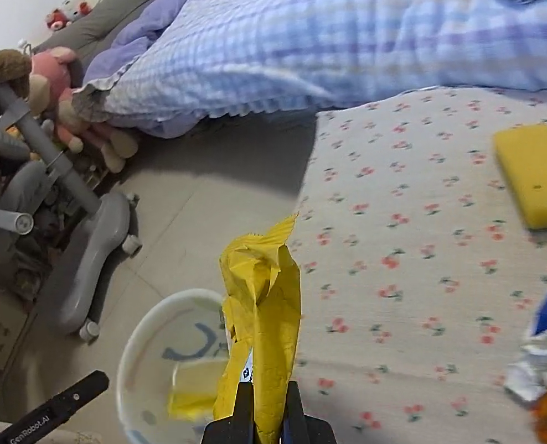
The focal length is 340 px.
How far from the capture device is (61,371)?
952mm

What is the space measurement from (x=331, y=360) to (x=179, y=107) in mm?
844

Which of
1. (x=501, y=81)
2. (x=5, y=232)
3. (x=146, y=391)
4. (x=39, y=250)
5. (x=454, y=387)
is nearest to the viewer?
(x=454, y=387)

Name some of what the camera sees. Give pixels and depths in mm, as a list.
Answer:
- yellow sponge (542, 182): 185 mm
- bench (404, 259): 242 mm

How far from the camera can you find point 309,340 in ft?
0.809

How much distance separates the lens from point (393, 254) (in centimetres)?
24.9

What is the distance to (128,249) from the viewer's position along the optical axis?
1.057m

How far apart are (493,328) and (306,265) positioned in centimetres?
16.3

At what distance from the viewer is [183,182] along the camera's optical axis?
3.877ft

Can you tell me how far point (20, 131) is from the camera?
0.942m

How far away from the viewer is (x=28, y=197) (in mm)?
830

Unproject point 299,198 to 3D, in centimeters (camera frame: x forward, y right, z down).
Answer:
(35.7, 2.7, -2.5)

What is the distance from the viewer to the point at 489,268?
20.2 cm

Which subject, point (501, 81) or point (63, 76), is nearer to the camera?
point (501, 81)

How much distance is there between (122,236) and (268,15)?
0.842 metres

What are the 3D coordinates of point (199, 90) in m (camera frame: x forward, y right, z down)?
(0.760, -0.169, -0.320)

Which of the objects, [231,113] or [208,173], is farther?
[208,173]

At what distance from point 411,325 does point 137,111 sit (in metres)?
1.105
